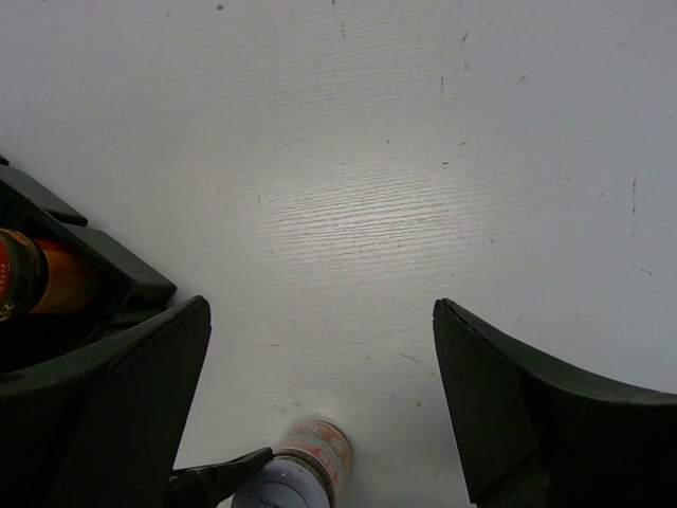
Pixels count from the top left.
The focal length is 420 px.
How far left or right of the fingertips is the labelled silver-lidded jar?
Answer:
Left: 0.013 m.
